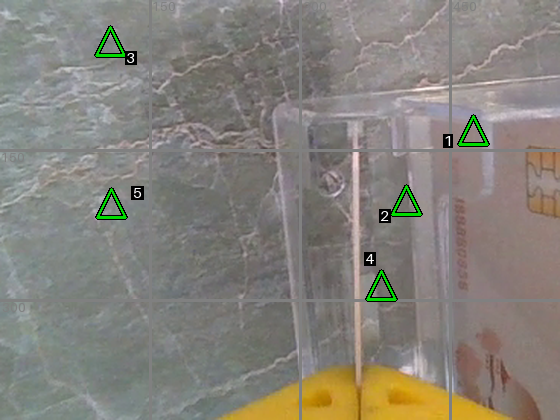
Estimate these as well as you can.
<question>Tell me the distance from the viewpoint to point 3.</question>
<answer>about 132 millimeters</answer>
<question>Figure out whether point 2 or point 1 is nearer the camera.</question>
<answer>point 1</answer>
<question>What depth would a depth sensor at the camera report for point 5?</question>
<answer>about 141 millimeters</answer>
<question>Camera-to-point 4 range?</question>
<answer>about 147 millimeters</answer>
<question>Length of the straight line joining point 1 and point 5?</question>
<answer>about 82 millimeters</answer>
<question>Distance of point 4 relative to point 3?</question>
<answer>about 84 millimeters</answer>
